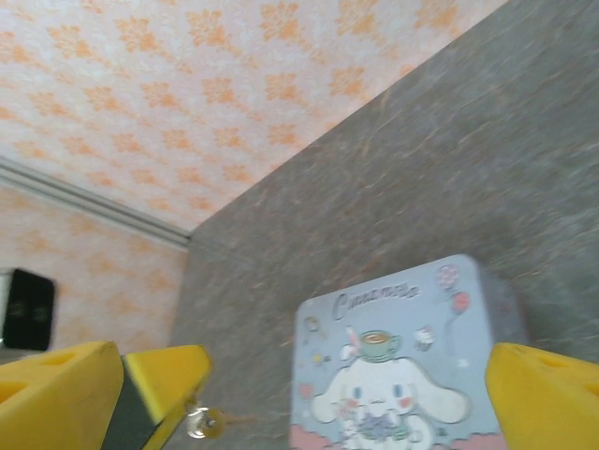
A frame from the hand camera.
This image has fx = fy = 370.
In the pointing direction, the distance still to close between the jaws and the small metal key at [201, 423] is 0.06 meters.
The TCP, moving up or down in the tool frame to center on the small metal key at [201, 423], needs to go 0.11 meters down.
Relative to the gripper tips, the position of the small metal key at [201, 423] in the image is lower.
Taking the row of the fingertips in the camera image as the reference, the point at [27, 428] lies below it.
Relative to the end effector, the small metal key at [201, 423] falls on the left.
